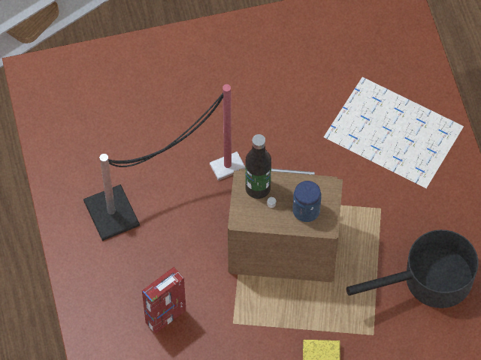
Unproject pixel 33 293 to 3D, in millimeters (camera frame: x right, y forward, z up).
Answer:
(-589, 5110, -324)

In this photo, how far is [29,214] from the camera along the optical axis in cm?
522.8

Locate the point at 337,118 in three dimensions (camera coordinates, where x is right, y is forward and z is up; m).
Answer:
(0.251, 4.638, 0.160)

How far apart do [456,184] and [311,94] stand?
1.470 feet

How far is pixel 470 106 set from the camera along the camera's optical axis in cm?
540.2

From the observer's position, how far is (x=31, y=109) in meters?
4.650

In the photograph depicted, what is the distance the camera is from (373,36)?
15.605 ft

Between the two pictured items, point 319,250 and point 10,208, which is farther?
point 10,208

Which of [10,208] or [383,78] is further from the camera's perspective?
[10,208]

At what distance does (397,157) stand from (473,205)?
231 millimetres

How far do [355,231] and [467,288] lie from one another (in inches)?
12.92

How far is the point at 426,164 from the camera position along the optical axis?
15.005ft

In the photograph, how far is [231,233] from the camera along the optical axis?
13.880 feet

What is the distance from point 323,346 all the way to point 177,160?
2.086ft

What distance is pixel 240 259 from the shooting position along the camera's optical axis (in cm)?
435.2

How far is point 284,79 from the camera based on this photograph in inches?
184.76

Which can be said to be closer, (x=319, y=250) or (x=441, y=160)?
(x=319, y=250)

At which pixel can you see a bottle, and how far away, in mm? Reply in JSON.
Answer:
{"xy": [258, 169], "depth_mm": 4128}
